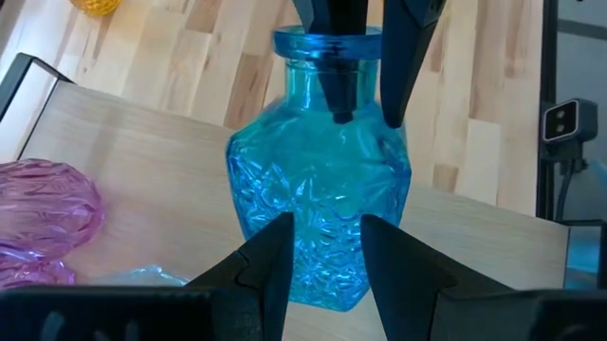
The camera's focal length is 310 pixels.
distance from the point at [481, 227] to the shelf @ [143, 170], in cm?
25.2
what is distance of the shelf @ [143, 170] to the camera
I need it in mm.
222
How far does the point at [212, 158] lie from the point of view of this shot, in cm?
22.7
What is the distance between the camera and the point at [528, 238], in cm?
22.7
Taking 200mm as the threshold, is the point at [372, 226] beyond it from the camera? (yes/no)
No
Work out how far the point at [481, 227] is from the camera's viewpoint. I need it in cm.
22.7
